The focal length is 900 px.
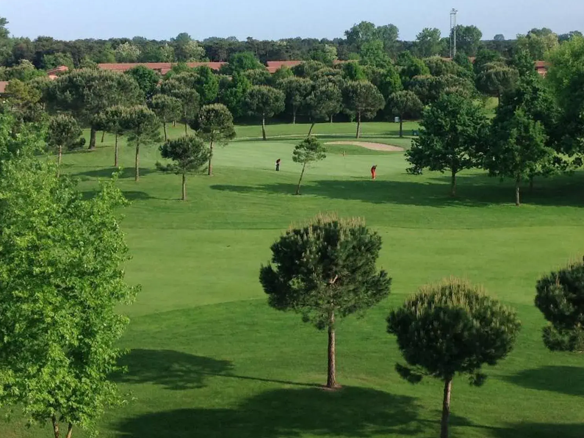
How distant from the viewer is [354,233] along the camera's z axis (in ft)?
105

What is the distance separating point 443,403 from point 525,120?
4988 cm

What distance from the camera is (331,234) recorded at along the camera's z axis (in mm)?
31842

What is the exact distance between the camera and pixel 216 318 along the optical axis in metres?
41.7

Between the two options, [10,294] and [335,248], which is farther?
[335,248]

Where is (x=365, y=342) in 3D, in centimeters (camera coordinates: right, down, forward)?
(318, 533, 3915)

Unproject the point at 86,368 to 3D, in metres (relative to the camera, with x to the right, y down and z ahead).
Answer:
(-5.45, 3.95, 24.41)

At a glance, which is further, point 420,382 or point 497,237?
point 497,237

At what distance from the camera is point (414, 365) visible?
27.2 metres

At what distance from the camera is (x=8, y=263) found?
2460cm

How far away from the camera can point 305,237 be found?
31811 mm

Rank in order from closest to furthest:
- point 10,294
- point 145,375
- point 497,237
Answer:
1. point 10,294
2. point 145,375
3. point 497,237

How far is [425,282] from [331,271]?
15.3 meters

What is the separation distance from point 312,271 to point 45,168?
31.6ft

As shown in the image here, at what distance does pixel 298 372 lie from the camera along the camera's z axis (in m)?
35.4

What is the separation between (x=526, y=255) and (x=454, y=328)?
29367 mm

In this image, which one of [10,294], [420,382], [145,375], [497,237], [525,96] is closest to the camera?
[10,294]

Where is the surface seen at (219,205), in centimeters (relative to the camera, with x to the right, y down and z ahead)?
(-560, -106, 7031)

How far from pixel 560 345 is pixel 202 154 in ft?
157

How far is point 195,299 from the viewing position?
44.5 meters

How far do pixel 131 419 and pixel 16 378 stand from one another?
7811mm

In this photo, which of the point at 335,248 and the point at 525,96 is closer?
the point at 335,248

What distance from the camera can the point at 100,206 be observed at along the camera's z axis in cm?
2611
